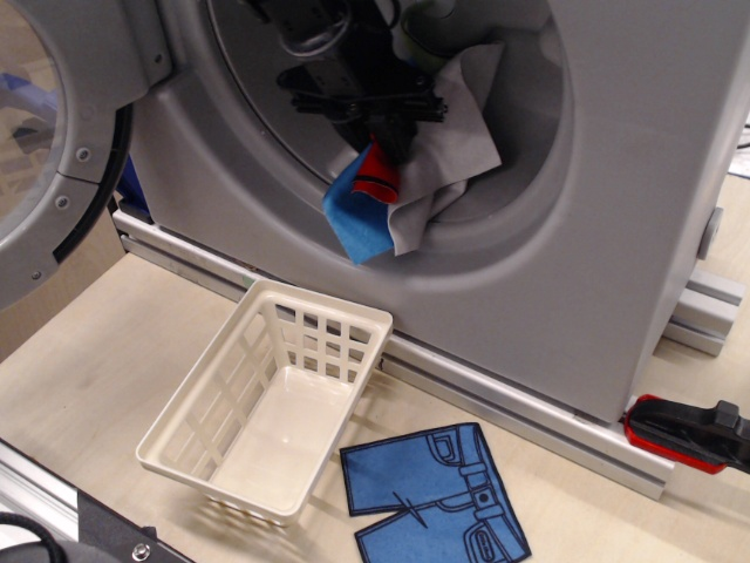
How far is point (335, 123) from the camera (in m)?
0.427
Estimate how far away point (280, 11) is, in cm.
34.2
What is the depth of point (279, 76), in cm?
42.7
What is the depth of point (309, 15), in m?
0.346
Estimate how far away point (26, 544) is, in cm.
25.7
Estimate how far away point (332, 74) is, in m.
0.384
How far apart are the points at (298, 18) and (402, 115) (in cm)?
9.0
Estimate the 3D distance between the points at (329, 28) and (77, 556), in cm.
25.9
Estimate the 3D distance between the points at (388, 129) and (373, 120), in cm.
1.0
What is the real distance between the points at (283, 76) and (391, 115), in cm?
7.4
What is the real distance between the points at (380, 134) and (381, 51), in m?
0.047
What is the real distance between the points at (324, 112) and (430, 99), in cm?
6.9
